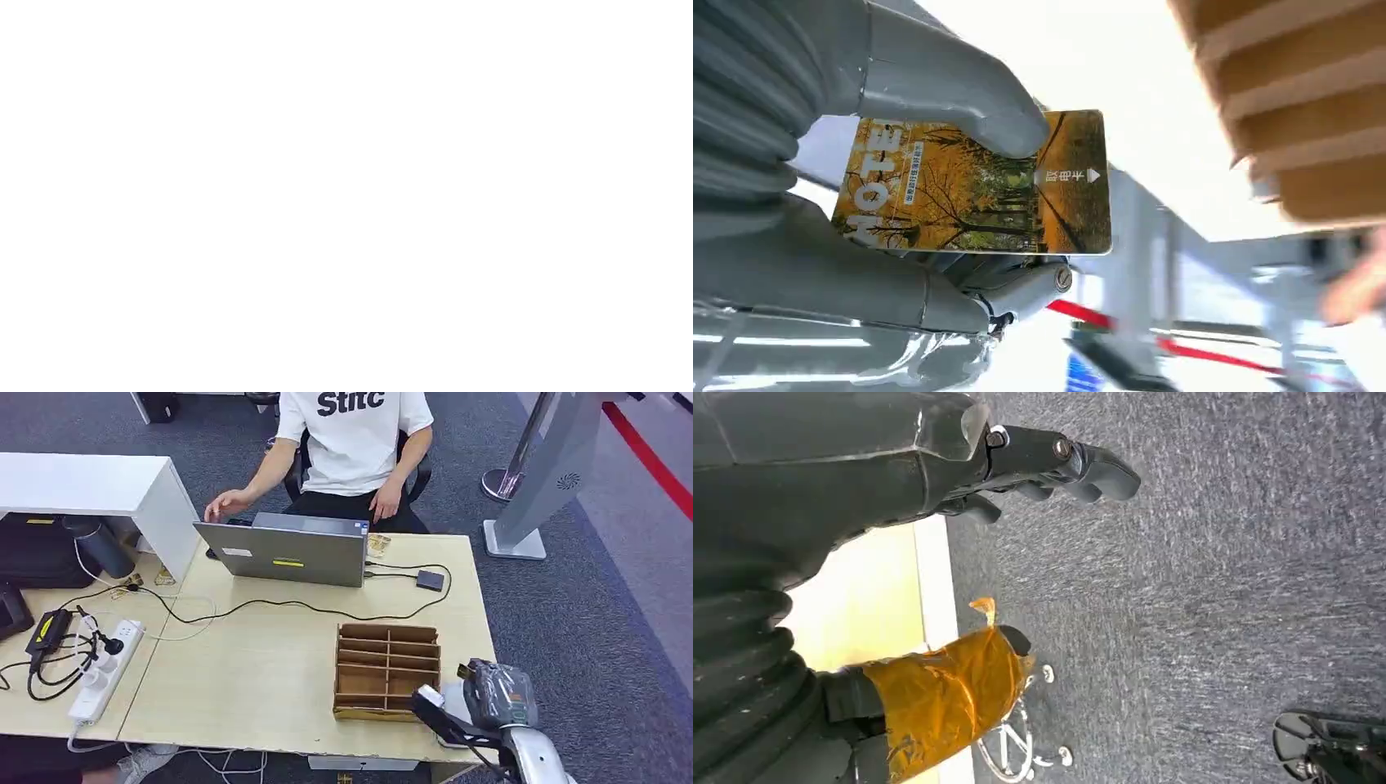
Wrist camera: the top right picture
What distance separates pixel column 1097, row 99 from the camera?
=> 30.3 centimeters.
